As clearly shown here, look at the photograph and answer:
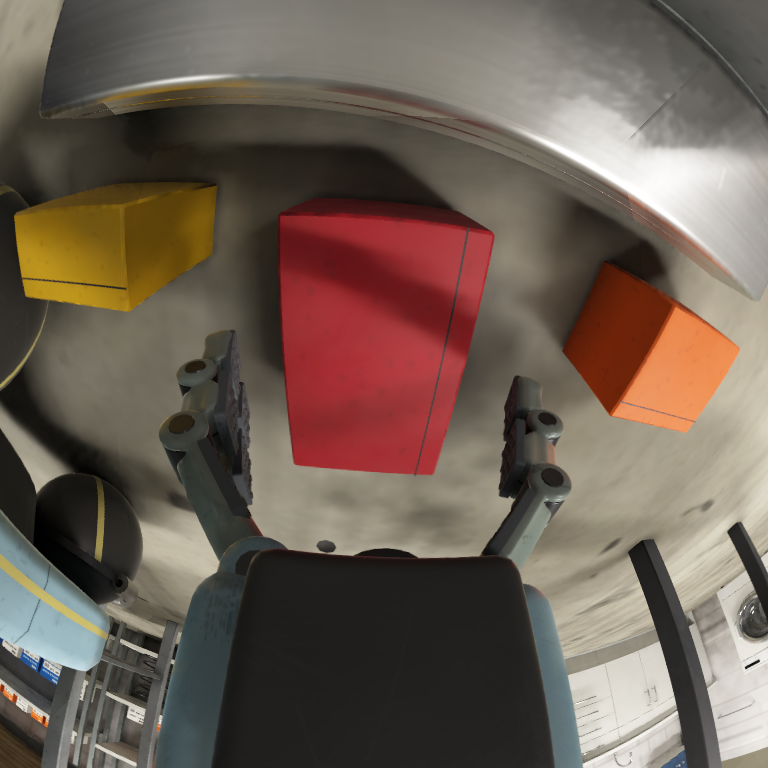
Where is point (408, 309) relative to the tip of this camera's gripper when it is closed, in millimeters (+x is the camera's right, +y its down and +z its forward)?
(14, -32, 1)

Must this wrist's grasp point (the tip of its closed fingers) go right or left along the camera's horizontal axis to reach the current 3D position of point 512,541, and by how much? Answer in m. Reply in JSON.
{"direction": "right", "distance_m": 0.035}

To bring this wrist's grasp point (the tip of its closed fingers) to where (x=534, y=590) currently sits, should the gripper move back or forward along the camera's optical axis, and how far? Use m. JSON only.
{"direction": "back", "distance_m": 0.096}

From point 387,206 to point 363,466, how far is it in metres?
0.15

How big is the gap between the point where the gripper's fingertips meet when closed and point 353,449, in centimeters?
6.7

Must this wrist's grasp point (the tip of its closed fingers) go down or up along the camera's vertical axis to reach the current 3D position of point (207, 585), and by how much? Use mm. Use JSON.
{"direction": "down", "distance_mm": 35}

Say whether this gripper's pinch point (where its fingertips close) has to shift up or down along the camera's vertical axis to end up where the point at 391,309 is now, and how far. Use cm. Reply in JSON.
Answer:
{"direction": "up", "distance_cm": 3.2}

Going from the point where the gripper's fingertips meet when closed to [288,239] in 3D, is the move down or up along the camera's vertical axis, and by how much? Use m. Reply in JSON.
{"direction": "up", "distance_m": 0.059}

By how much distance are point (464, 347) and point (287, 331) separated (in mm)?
83

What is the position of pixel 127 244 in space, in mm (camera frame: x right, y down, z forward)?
(-109, -59, 108)

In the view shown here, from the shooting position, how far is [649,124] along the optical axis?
84 millimetres

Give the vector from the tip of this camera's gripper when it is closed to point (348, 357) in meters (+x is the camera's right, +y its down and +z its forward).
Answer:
(-0.014, -0.012, 0.016)

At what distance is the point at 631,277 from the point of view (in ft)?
0.56

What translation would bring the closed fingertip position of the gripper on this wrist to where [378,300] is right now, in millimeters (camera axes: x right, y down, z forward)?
(1, -36, -1)

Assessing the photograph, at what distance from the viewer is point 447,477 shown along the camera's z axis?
0.33 m

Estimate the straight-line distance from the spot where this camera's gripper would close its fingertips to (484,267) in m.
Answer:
0.07

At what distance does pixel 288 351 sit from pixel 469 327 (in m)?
0.09

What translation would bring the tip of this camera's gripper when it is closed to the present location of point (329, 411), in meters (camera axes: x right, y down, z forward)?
(-0.026, 0.015, 0.035)

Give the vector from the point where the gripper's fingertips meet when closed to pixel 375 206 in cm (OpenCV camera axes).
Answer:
(-0.1, -8.8, 0.9)

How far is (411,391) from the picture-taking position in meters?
0.17
